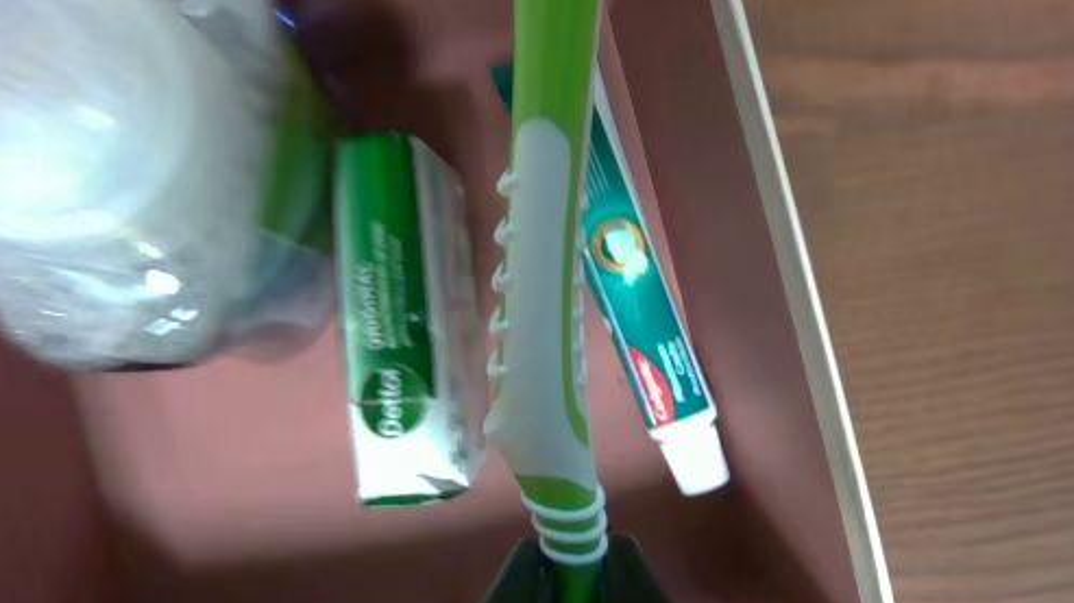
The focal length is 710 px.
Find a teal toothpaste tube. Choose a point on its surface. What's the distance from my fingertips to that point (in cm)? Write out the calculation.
Where the fingertips would meet: pixel (553, 570), depth ≈ 9.5 cm
Teal toothpaste tube: pixel (626, 279), depth ≈ 20.6 cm
Ahead = object depth - fingertip depth = 20.6 - 9.5 = 11.1 cm
Right of the fingertips ≈ 2.0 cm
Down from the fingertips ≈ -4.6 cm
Total distance = √(ahead² + right² + down²) = √(11.1² + 2.0² + (-4.6)²) = 12.2 cm
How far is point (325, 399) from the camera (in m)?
0.22
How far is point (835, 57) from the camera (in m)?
0.24
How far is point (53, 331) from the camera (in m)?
0.11
